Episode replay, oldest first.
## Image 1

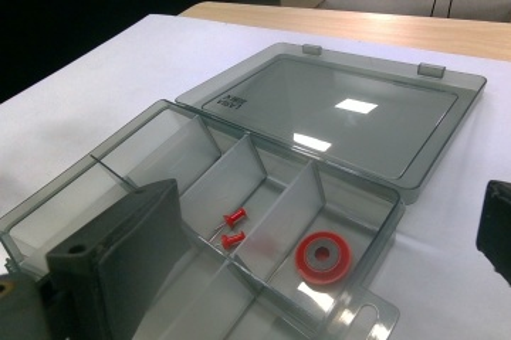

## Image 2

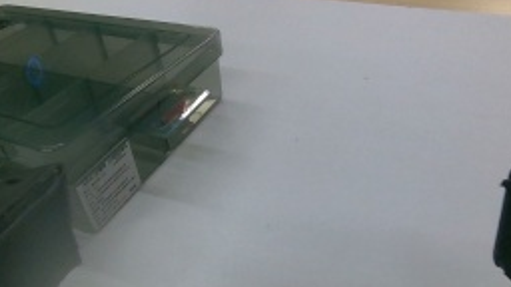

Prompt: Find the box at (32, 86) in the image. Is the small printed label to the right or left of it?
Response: right

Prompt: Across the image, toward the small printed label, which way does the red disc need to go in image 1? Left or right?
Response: left

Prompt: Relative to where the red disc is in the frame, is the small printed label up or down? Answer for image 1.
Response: up

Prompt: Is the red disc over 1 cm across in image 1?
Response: yep

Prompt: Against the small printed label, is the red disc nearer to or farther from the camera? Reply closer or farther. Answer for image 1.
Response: closer

